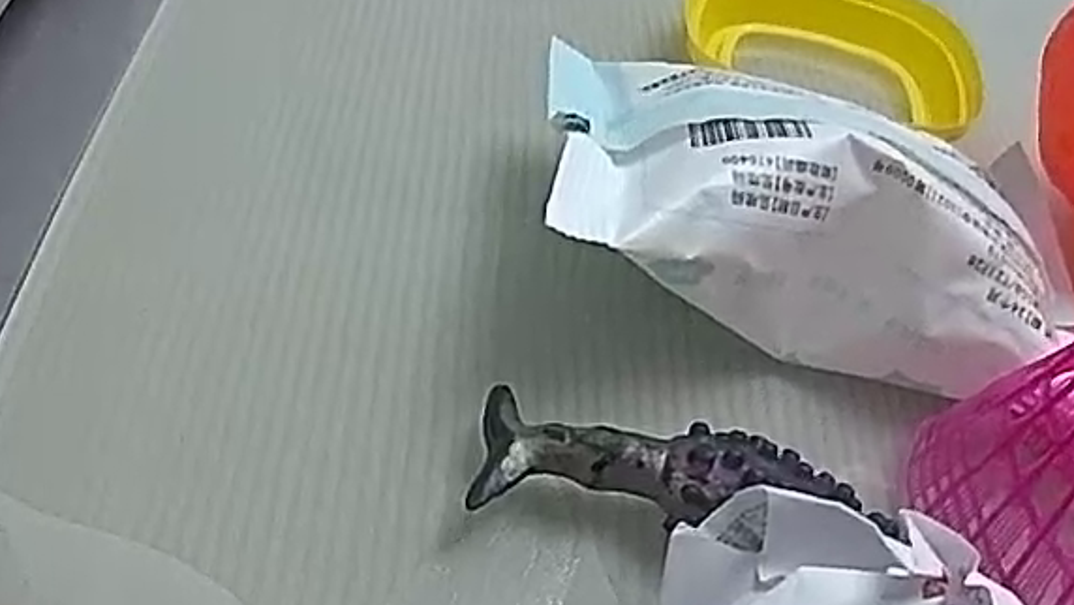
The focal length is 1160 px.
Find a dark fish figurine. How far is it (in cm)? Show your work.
Location: (646, 463)
Opposite edges: (482, 447), (845, 481)
Span in the image = √((845 - 482)² + (481 - 447)²) = 365 px
Real span ≈ 5.4 cm
Distance from the camera = focal length × real span / span in the image = 1160 × 5.4 / 365 = 17.2 cm
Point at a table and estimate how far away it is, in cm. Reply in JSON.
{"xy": [383, 68], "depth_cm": 25.0}
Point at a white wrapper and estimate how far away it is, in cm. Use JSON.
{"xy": [815, 218], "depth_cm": 16.8}
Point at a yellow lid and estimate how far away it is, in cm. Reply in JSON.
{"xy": [834, 31], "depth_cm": 25.7}
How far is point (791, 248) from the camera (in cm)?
16.9
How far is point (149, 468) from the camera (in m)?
0.180
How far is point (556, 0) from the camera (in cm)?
27.2
